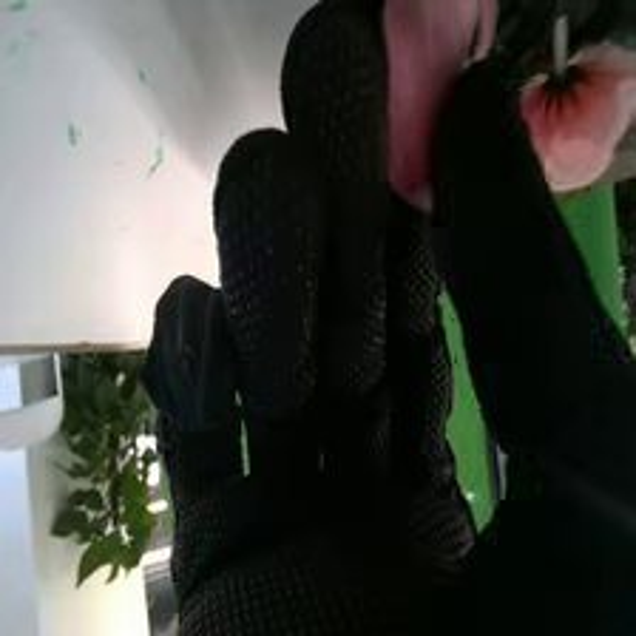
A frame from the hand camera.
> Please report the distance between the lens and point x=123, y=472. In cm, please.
240.3 centimeters
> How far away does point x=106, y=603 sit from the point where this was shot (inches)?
95.2 inches
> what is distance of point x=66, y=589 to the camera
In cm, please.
221.9 centimeters
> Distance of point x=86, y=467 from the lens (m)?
2.311 meters
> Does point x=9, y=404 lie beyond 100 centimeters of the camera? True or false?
true
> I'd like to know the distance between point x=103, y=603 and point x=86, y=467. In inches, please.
24.1 inches
